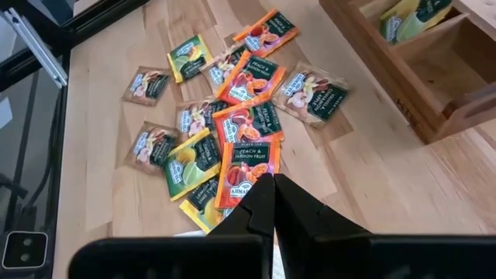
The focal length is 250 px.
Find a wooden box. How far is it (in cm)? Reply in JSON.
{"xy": [432, 70], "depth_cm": 24.4}
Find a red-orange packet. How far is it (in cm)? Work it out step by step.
Location: (273, 31)
Edges: (249, 48), (288, 19)
Apparent size = sqrt((288 - 249)**2 + (48 - 19)**2) = 49 px
Real size ~ 6.8 cm
Distance = focal length * real size / apparent size = 250 * 6.8 / 49 = 34.7 cm
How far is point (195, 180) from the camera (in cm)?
29.1
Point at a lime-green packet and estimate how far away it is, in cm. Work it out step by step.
Location: (190, 56)
Edges: (172, 68), (207, 48)
Apparent size = sqrt((207 - 172)**2 + (68 - 48)**2) = 40 px
Real size ~ 6.3 cm
Distance = focal length * real size / apparent size = 250 * 6.3 / 40 = 39.4 cm
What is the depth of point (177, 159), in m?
0.312
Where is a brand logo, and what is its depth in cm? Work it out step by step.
Location: (295, 86)
Edges: (288, 96), (303, 74)
Apparent size = sqrt((303 - 288)**2 + (96 - 74)**2) = 27 px
Real size ~ 3.3 cm
Distance = focal length * real size / apparent size = 250 * 3.3 / 27 = 30.6 cm
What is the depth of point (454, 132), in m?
0.219
